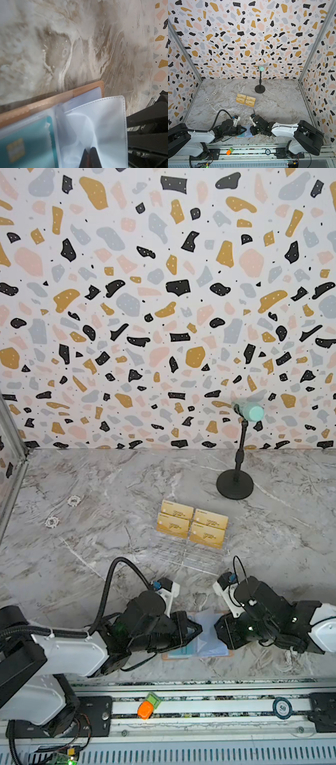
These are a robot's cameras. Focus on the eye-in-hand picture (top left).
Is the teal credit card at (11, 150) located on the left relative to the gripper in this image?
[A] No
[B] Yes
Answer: [B]
